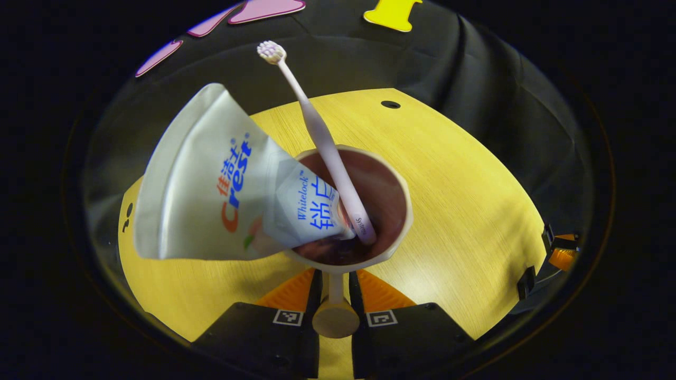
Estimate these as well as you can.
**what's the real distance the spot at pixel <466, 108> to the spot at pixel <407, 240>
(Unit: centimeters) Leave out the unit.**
68.4

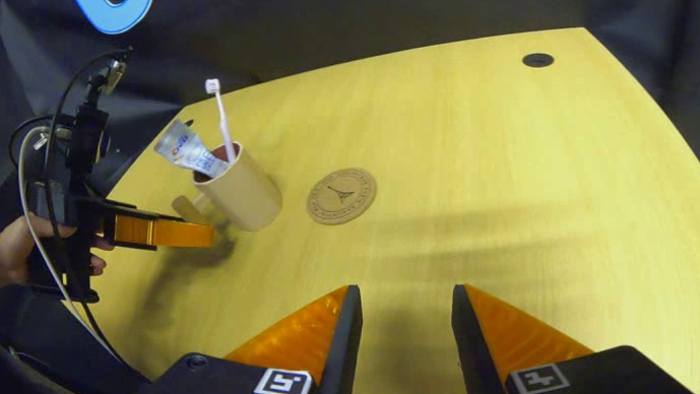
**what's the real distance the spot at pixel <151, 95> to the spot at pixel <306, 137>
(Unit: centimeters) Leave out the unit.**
66.1

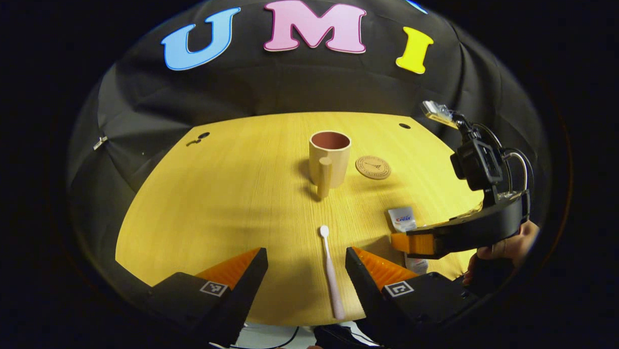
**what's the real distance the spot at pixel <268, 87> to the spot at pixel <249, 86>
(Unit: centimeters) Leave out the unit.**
7.4

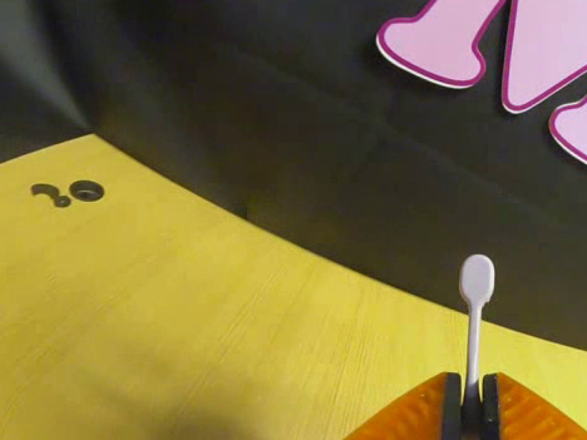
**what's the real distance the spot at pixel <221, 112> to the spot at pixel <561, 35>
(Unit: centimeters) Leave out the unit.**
40.5

